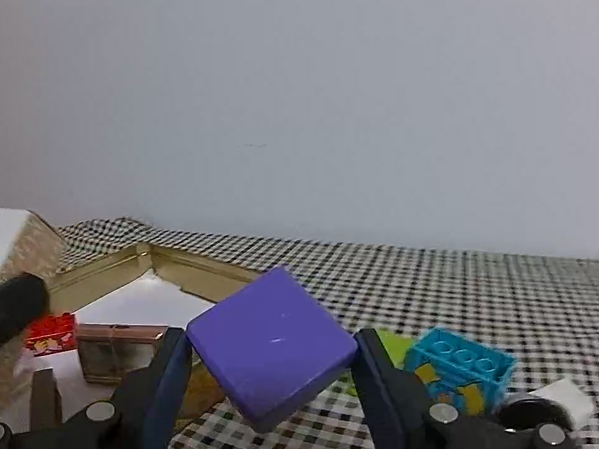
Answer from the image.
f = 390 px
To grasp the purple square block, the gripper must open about 3.8cm.
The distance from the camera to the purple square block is 10.7cm.
